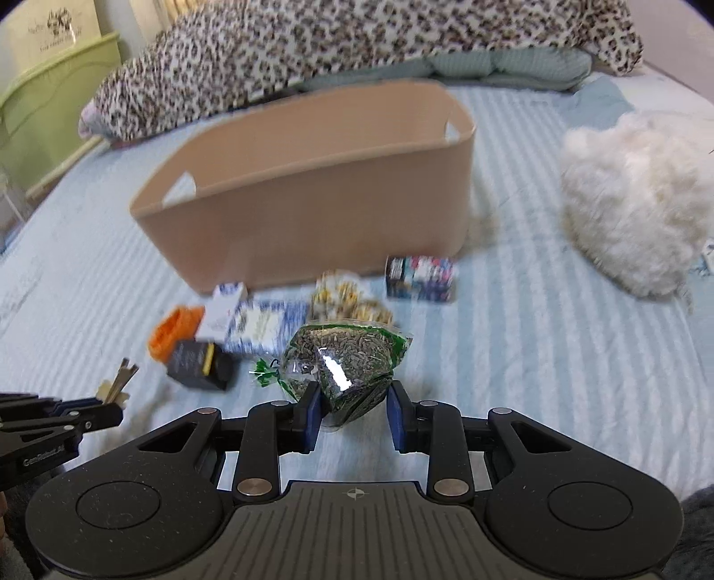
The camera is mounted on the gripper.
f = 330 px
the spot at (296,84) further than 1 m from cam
Nope
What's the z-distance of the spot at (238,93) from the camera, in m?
0.617 m
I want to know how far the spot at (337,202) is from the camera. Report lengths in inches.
8.5 in
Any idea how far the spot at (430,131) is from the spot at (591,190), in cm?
19.3 cm
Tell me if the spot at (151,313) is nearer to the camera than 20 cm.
Nope
